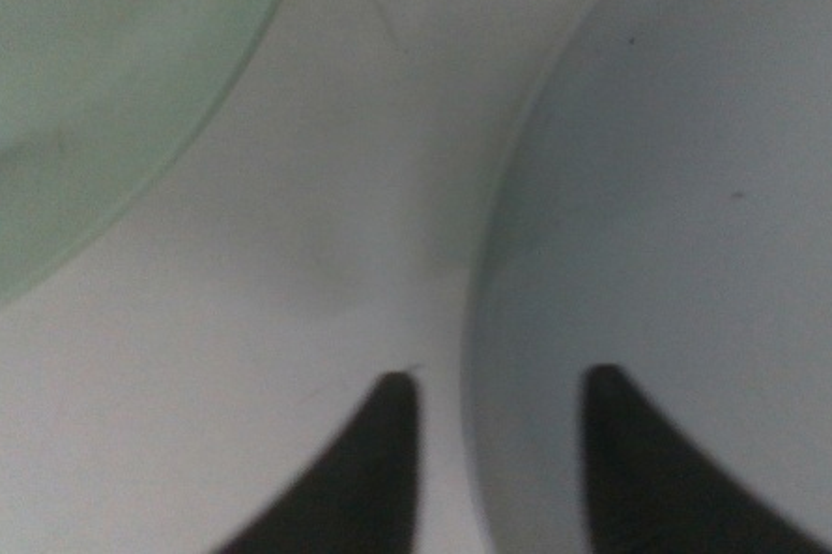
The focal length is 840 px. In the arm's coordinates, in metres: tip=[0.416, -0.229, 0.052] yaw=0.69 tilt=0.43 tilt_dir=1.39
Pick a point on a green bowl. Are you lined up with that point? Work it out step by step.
Green bowl: pixel (47, 87)
Spot straight below the gripper: (445, 365)
Offset right in the image ≈ -0.058 m
Offset up in the image ≈ 0.051 m
Image right, in the arm's axes = (cos(yaw), sin(yaw)) = (cos(0.69), sin(0.69)) = (0.771, 0.637)
Image up, in the arm's axes = (-sin(yaw), cos(yaw)) = (-0.637, 0.771)
Move = offset right × image right + offset up × image up = -0.058 × (0.771, 0.637) + 0.051 × (-0.637, 0.771) = (-0.077, 0.002) m
Target = tip + move = (0.416, -0.229) + (-0.077, 0.002) = (0.339, -0.227) m
Length of the move = √((-0.077)² + 0.002²) = 0.077 m
Lined up (within 0.02 m)? 0.077 ≥ 0.02, so no
